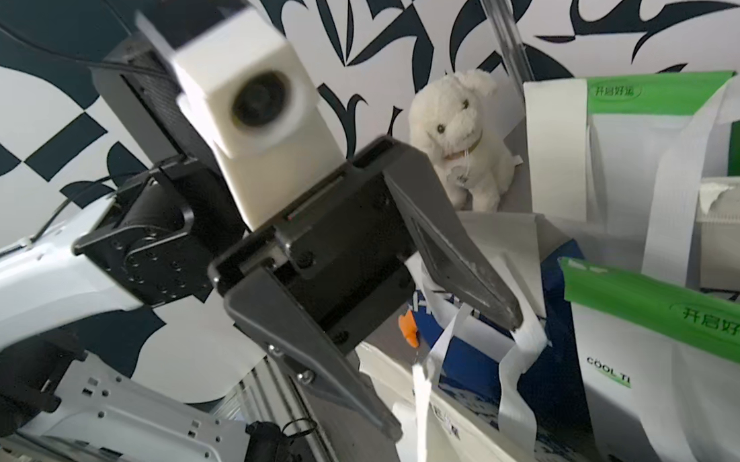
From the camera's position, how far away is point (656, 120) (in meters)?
0.36

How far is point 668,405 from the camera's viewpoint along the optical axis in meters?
0.24

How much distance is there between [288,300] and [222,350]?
74.6 centimetres

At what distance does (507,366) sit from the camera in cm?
33.2

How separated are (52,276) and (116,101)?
0.16m

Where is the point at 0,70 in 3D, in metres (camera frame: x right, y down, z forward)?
(-0.429, -0.176, 0.624)

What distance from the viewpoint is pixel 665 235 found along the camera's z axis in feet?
0.87

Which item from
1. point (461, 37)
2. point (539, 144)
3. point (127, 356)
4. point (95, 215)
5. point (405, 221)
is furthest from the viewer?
point (461, 37)

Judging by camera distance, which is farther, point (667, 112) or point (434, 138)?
point (434, 138)

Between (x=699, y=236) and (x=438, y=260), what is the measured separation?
7.62 inches

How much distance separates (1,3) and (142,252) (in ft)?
1.58

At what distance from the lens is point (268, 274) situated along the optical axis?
190 mm

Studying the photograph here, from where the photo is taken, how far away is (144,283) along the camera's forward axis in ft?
1.08

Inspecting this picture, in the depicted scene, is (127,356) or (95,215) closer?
(95,215)

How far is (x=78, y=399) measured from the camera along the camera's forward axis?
44.9 cm

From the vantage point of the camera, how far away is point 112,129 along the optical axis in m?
0.69

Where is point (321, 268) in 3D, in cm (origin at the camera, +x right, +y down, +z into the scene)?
(-2.0, 1.6, 20.9)

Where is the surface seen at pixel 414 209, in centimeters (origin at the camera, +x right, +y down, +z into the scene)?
(2.0, -0.8, 18.8)

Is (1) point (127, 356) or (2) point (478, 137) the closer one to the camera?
(2) point (478, 137)

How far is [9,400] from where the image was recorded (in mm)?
422

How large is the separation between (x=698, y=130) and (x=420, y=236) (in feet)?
0.62

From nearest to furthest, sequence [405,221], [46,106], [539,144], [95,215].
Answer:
1. [405,221]
2. [95,215]
3. [539,144]
4. [46,106]

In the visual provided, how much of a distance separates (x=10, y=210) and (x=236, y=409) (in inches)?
16.99
